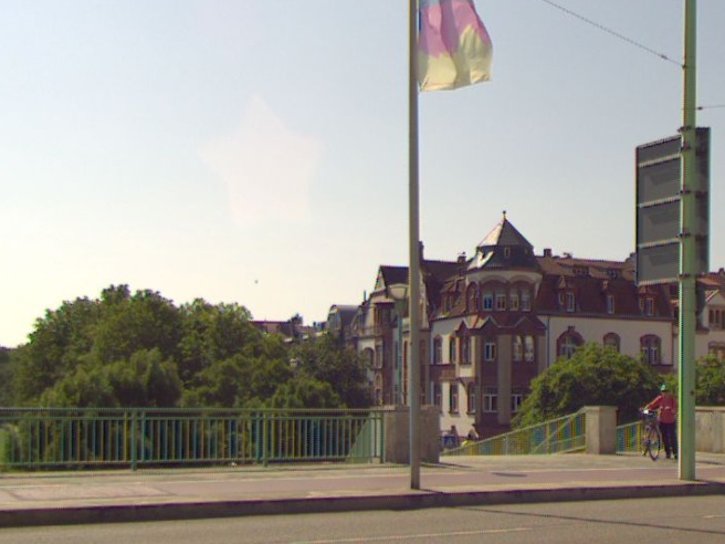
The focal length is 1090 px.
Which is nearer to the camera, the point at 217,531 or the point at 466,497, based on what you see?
the point at 217,531

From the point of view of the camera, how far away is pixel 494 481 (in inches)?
650

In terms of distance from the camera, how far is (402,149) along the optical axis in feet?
55.9

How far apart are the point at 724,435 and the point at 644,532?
15.2 m

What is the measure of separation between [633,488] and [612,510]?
13.4ft

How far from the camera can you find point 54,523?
1272cm

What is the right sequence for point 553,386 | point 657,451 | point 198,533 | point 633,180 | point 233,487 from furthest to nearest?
point 553,386 > point 657,451 > point 633,180 > point 233,487 > point 198,533

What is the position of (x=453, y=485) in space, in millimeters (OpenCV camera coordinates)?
(1397, 3117, 16225)

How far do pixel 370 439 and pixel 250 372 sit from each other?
152 ft

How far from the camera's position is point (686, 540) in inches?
417

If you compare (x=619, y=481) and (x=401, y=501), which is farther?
(x=619, y=481)

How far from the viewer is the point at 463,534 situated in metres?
11.3

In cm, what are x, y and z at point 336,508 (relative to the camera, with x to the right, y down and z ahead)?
(-34, 301, 1430)

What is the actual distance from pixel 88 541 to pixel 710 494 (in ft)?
31.5

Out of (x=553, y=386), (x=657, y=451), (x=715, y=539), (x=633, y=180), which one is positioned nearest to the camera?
(x=715, y=539)

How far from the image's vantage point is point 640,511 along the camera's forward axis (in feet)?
43.7

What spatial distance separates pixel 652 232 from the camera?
20.2 meters

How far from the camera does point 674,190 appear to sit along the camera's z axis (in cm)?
1944

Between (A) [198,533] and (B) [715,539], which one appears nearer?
(B) [715,539]

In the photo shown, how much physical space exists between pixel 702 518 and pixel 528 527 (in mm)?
2406

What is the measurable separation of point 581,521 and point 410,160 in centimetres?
672

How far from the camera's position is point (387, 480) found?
16.3 meters

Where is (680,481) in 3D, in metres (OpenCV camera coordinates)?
(5.49, 3.45, 18.18)
